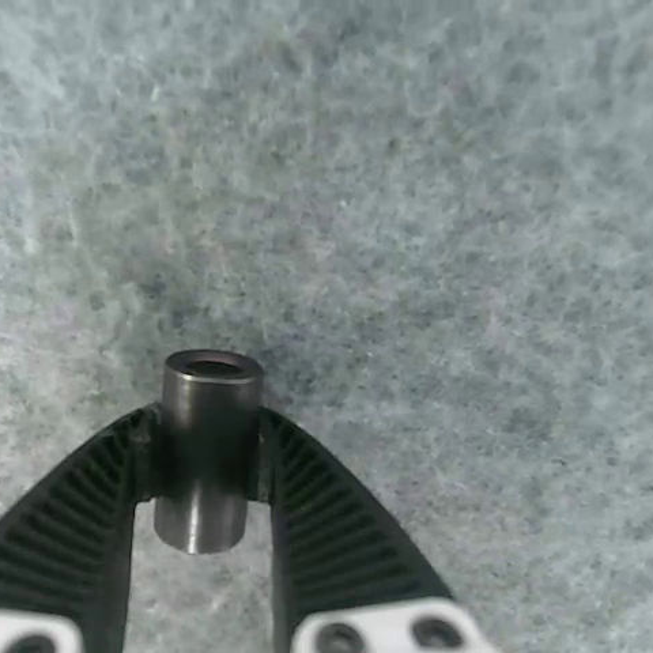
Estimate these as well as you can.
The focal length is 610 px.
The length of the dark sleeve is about 4 cm.
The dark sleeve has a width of 2 cm.
